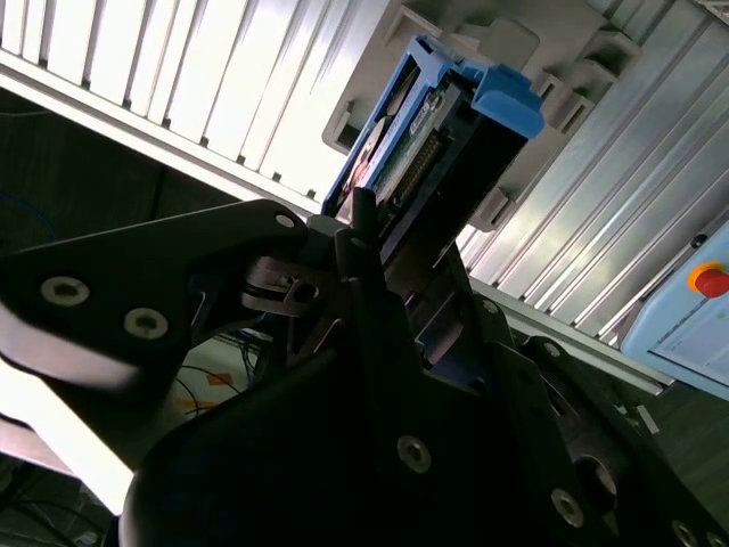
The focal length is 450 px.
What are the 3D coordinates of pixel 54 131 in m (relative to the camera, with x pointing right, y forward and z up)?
(-0.874, 1.258, 0.393)

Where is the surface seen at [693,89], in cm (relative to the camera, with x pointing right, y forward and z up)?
(30.7, 41.5, 16.9)

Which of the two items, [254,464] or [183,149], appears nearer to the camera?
[254,464]

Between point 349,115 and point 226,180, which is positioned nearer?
point 349,115

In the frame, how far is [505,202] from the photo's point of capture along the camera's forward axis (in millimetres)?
446

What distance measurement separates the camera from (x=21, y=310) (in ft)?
0.210

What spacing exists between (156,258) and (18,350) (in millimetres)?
26

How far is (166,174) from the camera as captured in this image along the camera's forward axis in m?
1.308

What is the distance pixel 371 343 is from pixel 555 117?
0.405 metres

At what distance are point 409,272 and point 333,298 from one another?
4.5 cm

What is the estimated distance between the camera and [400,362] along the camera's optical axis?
8.4 centimetres

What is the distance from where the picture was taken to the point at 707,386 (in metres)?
0.565

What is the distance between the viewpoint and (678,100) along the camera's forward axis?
1.380 feet

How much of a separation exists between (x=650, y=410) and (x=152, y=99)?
2.091 meters

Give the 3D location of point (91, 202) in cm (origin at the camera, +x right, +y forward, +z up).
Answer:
(-83.0, 136.4, 20.9)

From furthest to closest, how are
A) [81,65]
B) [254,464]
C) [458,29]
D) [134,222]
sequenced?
[134,222], [81,65], [458,29], [254,464]

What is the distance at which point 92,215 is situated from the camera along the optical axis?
54.68 inches

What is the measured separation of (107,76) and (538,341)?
465mm

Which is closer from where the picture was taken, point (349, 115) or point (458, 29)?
point (458, 29)

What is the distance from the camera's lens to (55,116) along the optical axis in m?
1.234

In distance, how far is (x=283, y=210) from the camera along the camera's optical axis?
0.115 m

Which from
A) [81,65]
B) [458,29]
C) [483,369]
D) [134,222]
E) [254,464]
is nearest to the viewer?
[254,464]

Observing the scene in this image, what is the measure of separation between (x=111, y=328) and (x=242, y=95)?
41.1cm
